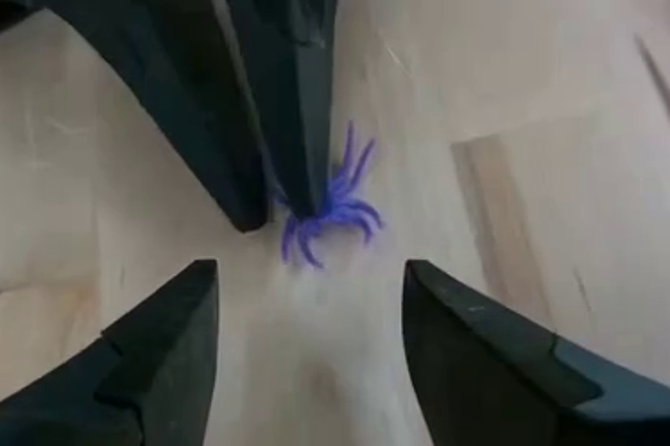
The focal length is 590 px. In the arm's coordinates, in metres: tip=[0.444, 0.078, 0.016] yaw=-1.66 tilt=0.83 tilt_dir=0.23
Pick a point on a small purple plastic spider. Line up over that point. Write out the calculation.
Small purple plastic spider: at (344, 210)
Where the gripper would land: (341, 316)
Gap right in the picture ≈ 0.003 m
Gap up in the picture ≈ 0.023 m
Picture right, in the arm's axes = (cos(yaw), sin(yaw)) = (cos(-1.66), sin(-1.66)) = (-0.089, -0.996)
Picture up, in the arm's axes = (-sin(yaw), cos(yaw)) = (0.996, -0.089)
Move = gap right · picture right + gap up · picture up = 0.003 · (-0.089, -0.996) + 0.023 · (0.996, -0.089) = (0.023, -0.005) m
New position = tip + move = (0.444, 0.078) + (0.023, -0.005) = (0.467, 0.073) m
Length of the move = √(0.023² + (-0.005)²) = 0.024 m
Already lined up (within 0.02 m)? 0.024 ≥ 0.02, so no
